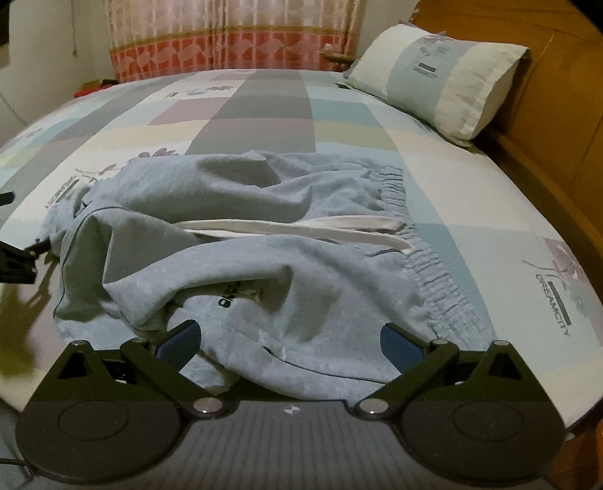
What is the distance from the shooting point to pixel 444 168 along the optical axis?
0.483 metres

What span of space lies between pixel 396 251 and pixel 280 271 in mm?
145

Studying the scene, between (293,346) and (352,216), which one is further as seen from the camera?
(352,216)

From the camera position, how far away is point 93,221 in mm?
192

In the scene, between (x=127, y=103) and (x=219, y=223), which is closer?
(x=219, y=223)

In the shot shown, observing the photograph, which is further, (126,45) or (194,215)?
(126,45)

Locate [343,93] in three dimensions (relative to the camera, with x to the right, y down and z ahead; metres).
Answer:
(0.172, -0.576, 0.842)

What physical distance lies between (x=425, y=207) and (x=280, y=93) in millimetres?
649

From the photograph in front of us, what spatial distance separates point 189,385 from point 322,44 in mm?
2558

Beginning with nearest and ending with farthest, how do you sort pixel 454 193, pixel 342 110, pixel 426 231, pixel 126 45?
pixel 426 231 < pixel 454 193 < pixel 342 110 < pixel 126 45

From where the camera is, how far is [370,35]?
70.04 inches

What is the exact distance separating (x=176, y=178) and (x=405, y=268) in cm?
23.9

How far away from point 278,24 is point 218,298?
8.095ft

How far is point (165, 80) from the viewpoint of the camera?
1.079 m

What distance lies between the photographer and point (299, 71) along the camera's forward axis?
4.039ft

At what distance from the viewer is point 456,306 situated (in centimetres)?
22.1

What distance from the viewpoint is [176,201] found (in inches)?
9.86

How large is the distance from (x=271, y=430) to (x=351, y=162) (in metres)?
0.408

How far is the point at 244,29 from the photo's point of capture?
170.9 centimetres

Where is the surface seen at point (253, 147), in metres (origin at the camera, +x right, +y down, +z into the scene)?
(-0.072, -0.201, 0.474)

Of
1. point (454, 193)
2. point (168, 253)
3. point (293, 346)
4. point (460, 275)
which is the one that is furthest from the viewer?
point (454, 193)

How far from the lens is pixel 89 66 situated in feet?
5.334

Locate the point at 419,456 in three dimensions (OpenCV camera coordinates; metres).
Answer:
(0.023, 0.036, 0.038)
